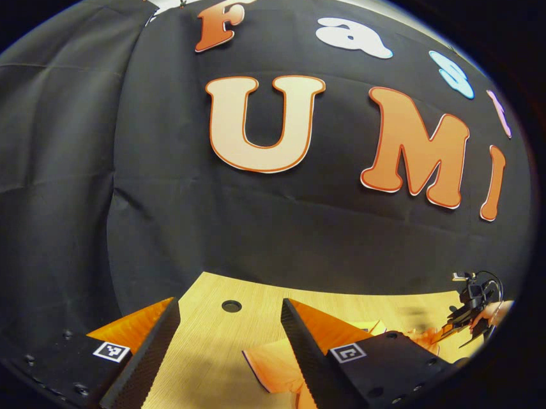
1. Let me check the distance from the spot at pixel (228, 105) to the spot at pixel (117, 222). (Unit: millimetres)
About 520 mm, straight-line.
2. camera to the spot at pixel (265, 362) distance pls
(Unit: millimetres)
The depth is 298 mm.
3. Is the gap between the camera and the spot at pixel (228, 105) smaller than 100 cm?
yes
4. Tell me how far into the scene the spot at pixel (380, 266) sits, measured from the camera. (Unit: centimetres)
53.9 cm, roughly.
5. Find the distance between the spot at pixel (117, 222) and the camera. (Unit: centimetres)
The camera is 49.1 cm from the spot at pixel (117, 222).
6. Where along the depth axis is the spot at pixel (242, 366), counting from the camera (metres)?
About 0.280 m.
